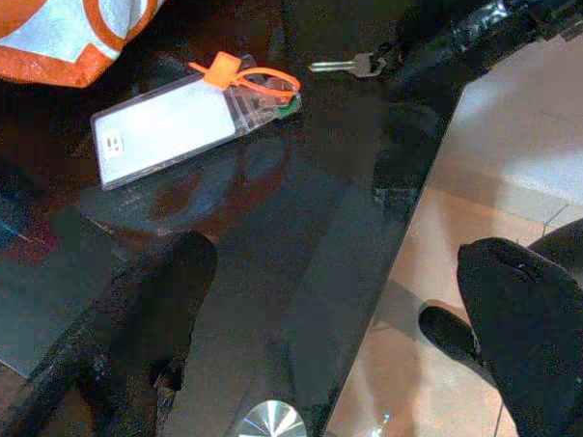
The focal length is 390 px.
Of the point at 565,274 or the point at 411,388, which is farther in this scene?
the point at 411,388

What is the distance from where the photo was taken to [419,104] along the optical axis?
8.56 inches

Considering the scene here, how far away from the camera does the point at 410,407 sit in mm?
734

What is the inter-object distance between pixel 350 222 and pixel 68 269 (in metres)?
0.14

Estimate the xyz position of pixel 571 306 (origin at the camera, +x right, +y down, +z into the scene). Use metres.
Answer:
(0.048, 0.015, 0.066)

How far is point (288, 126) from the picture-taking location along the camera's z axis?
22.0 cm

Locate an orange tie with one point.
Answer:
(243, 74)

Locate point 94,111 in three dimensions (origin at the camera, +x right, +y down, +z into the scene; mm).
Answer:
(-120, -65, 240)

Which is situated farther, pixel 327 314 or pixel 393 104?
pixel 393 104

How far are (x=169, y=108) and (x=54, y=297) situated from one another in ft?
0.38

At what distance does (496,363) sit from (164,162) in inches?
7.34

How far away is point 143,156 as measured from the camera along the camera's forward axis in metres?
0.22

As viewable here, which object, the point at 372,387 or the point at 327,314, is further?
the point at 372,387

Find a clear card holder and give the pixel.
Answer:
(176,129)

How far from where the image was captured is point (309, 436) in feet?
0.51

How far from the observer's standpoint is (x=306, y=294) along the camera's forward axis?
0.587 ft

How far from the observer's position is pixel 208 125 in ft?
0.73

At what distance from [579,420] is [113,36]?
29.6 centimetres

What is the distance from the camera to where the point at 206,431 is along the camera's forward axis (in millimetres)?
157
